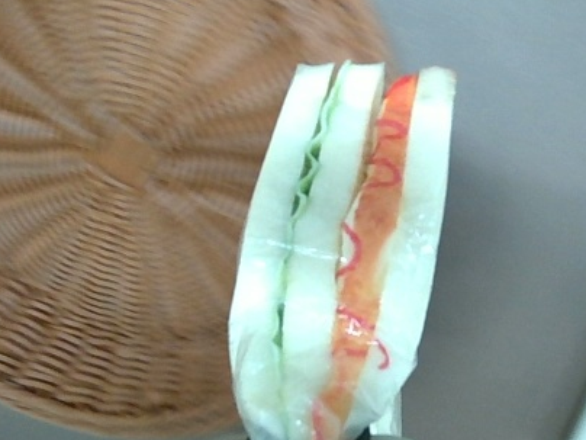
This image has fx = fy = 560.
Any sandwich in view?
Answer: yes
The basket at (x=68, y=151) and pixel (x=264, y=34): distance? No need to be exact.
Answer: 13cm
